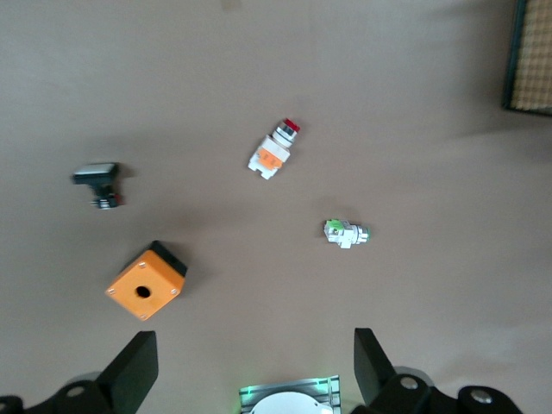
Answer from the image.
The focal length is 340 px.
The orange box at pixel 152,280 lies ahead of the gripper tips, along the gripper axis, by 11 inches.
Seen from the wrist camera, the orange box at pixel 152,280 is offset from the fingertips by 6 inches to the left.
